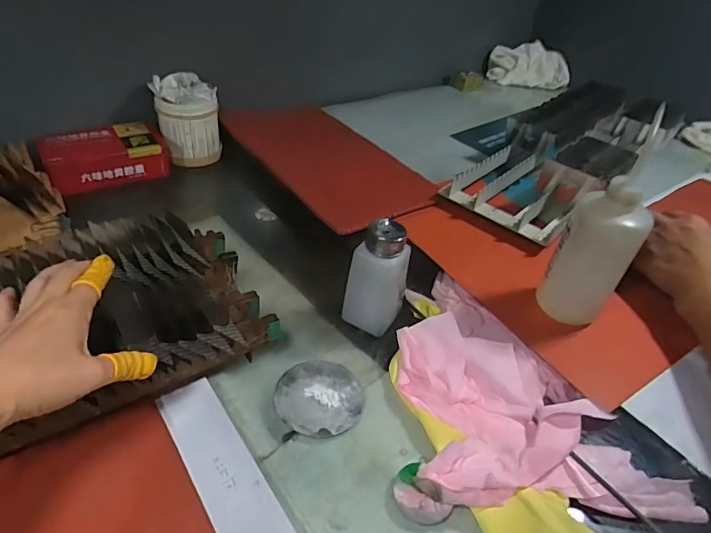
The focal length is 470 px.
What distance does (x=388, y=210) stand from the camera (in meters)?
0.677

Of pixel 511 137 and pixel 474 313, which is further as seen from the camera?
pixel 511 137

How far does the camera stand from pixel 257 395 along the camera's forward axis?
46.6cm

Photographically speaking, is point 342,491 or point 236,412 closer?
point 342,491

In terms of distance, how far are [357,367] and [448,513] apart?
0.554ft

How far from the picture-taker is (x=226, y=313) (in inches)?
18.74

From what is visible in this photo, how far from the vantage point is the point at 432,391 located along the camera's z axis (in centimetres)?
46.0

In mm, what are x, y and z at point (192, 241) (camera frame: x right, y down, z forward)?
(-191, -29, 551)

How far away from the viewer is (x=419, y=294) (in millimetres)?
573

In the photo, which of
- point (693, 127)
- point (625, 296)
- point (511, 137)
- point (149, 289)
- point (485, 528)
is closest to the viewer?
point (485, 528)

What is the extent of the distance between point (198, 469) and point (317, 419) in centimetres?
11.0

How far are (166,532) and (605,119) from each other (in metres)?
0.974

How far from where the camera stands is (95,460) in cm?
38.2

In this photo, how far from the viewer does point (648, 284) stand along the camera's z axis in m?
0.563

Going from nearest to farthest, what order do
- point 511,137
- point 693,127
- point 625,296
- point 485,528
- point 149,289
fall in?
point 485,528 < point 149,289 < point 625,296 < point 511,137 < point 693,127

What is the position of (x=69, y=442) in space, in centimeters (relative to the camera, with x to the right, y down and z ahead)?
(-23.8, 14.6, 39.2)

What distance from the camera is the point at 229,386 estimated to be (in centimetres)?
46.5

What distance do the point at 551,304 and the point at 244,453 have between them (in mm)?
361

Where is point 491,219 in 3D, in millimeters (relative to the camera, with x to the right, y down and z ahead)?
(189, -65, 655)

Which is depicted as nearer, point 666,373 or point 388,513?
point 388,513

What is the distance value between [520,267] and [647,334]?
6.83 inches

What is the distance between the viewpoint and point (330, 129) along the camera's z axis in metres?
0.847

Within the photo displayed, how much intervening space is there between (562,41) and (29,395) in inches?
52.73
